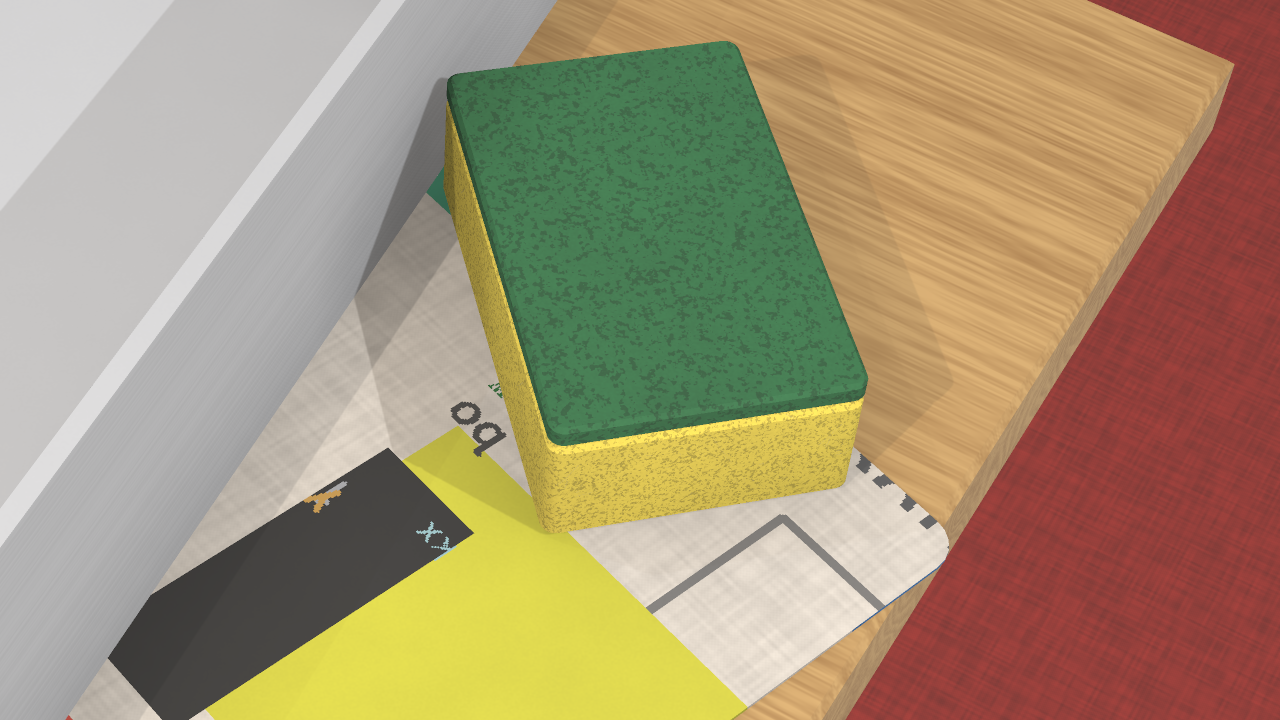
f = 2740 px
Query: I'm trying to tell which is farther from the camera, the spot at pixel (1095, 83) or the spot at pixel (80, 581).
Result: spot at pixel (1095, 83)
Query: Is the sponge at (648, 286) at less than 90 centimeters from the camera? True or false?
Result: true
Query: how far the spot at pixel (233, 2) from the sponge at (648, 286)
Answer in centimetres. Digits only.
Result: 16.4
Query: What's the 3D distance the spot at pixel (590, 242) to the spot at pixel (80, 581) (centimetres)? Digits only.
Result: 14.0
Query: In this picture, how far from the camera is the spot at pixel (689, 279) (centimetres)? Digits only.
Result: 61.0
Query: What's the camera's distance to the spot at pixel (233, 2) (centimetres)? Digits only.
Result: 70.6
